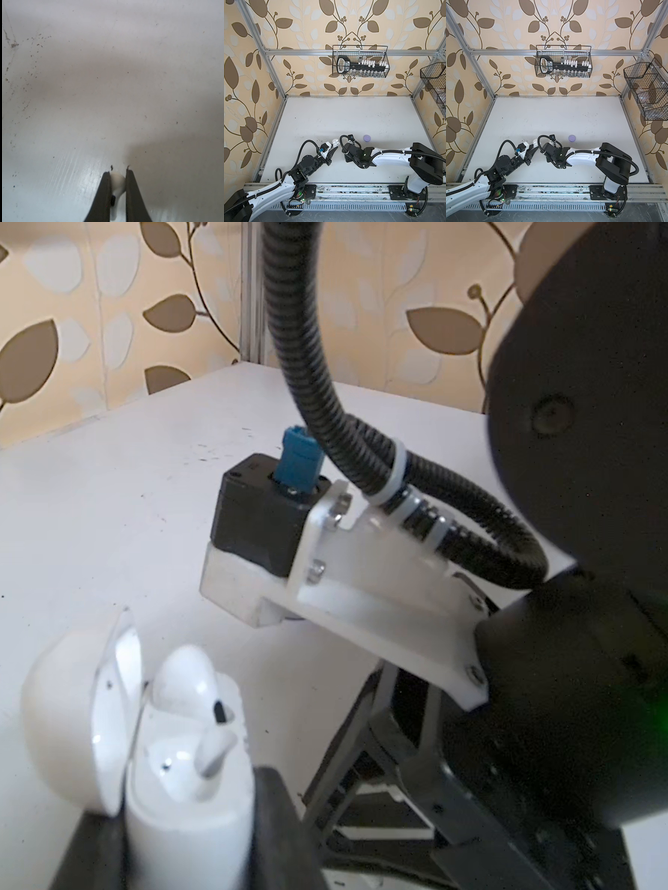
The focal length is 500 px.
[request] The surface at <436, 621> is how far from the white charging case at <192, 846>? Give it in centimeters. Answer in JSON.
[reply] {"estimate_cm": 11.0}
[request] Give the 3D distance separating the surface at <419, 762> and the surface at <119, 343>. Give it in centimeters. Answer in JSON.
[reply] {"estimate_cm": 70.2}
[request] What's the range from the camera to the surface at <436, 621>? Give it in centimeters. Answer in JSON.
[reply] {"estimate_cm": 16.9}
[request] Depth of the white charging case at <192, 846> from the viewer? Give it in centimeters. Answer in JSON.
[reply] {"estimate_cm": 7.2}
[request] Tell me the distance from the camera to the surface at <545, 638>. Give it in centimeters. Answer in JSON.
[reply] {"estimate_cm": 15.4}
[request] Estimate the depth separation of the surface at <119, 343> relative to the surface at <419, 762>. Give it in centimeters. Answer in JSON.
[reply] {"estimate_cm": 52.2}
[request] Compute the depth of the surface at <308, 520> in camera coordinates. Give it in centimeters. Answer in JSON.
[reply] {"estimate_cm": 15.5}
